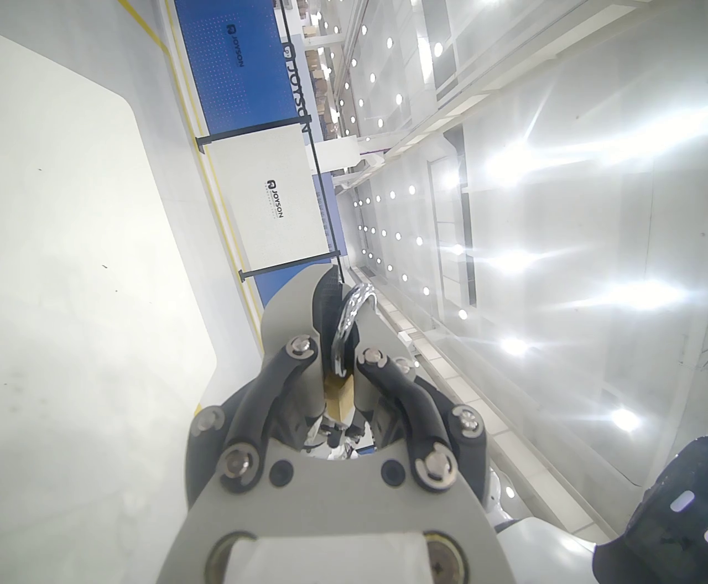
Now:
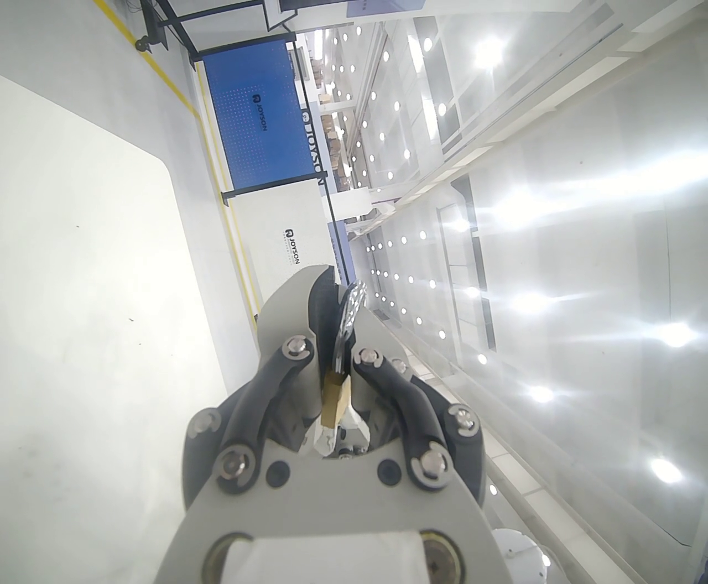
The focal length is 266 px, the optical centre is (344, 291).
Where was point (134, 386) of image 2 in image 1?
[113, 331]
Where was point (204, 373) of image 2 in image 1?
[186, 322]
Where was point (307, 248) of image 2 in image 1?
[291, 201]
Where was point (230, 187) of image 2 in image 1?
[205, 131]
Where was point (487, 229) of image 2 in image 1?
[477, 185]
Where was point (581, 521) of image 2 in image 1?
[543, 460]
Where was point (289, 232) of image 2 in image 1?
[271, 183]
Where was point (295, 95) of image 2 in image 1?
[274, 26]
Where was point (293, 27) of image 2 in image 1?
out of view
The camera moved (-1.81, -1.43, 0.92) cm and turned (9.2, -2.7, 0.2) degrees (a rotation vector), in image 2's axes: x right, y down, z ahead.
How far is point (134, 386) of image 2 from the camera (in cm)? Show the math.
In image 1: (113, 331)
Lens distortion: too large to triangulate
Depth ≈ 34.2 cm
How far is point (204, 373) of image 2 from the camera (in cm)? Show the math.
In image 1: (186, 322)
Lens distortion: small
With the camera's turn undone = (186, 322) rotated by (-9.2, 2.7, -0.2) degrees = (198, 366)
Parallax in y = 366 − 373 = -7 px, too small to triangulate
Depth ≈ 54.6 cm
